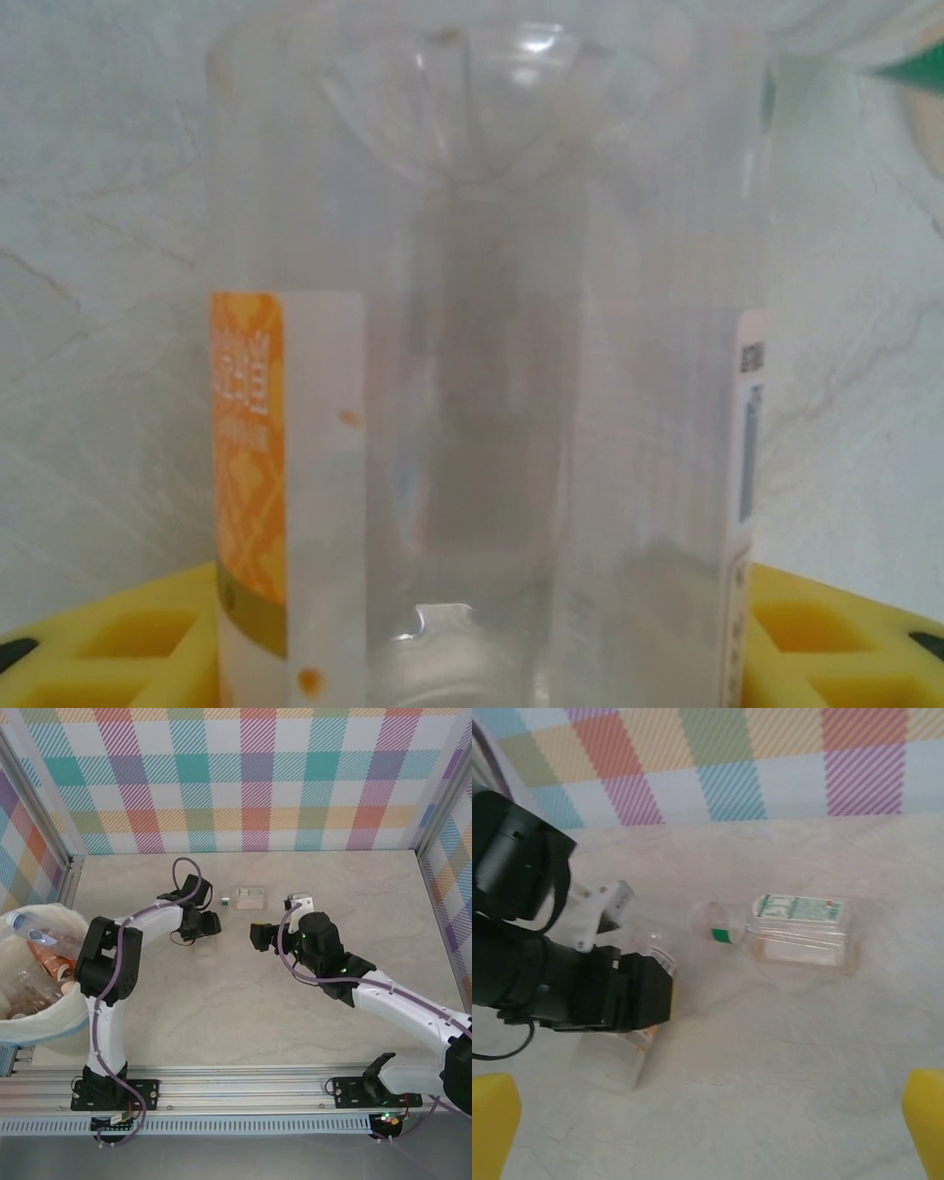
In the gripper's forward direction, the gap from the tips to the orange-label bottle located at (473, 369) measures 0.019 meters.
For a straight-on approach to the orange-label bottle located at (473, 369), shift the end effector 0.001 meters right and 0.027 meters up.
